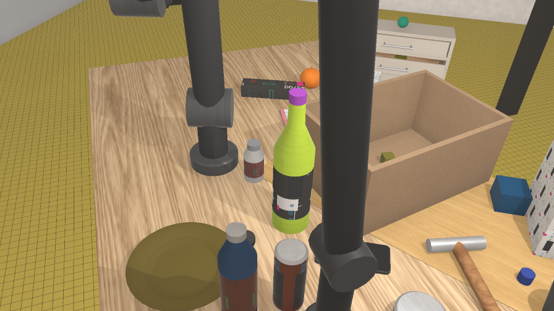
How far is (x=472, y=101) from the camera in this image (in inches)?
39.59

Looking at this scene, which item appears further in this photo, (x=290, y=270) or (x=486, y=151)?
(x=486, y=151)

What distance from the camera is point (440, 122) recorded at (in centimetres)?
110.7

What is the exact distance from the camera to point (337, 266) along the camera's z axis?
0.557 m

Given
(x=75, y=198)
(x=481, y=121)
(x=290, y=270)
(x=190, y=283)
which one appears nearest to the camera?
(x=290, y=270)

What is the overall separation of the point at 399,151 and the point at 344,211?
0.653m

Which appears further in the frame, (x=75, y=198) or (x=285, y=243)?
(x=75, y=198)

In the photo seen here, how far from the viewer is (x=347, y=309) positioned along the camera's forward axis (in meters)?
0.644

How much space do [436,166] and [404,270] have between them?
0.710 feet

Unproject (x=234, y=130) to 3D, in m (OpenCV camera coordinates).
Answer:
(-0.112, -0.066, 1.184)

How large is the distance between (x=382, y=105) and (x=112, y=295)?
0.729m

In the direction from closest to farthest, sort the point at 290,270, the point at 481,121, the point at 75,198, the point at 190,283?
1. the point at 290,270
2. the point at 190,283
3. the point at 481,121
4. the point at 75,198

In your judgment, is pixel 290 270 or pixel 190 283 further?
pixel 190 283

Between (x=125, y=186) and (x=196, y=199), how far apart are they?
0.549ft

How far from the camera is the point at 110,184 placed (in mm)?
998

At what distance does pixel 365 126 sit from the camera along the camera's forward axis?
17.56 inches

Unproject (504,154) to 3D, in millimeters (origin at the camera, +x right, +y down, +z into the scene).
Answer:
(1193, -5, 2339)

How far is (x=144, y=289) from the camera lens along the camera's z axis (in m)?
0.767

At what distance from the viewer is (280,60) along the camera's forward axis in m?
1.536

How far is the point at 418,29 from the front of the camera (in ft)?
7.553

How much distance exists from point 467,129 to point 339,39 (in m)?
0.766

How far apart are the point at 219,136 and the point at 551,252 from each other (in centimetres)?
70.3

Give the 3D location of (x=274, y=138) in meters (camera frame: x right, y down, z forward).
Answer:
(-0.006, -0.044, 1.159)
